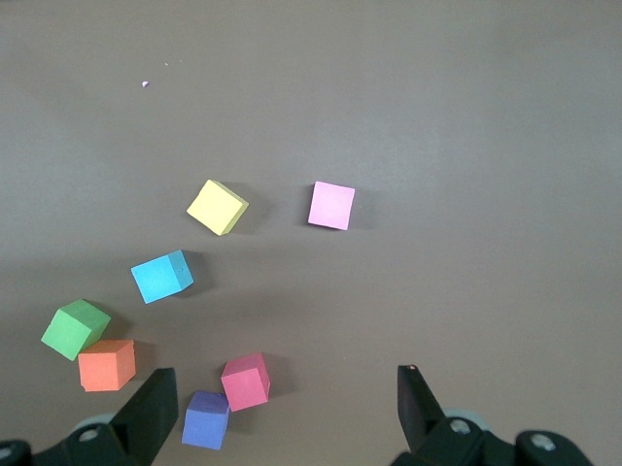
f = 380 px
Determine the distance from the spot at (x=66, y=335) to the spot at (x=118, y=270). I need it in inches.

About 4.7 in

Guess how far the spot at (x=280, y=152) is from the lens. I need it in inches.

About 23.8 in

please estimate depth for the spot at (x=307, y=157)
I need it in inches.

About 23.8 in

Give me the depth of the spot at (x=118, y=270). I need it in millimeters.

About 623 mm

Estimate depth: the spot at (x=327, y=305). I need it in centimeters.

About 62.7 cm

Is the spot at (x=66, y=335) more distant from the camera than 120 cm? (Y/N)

N

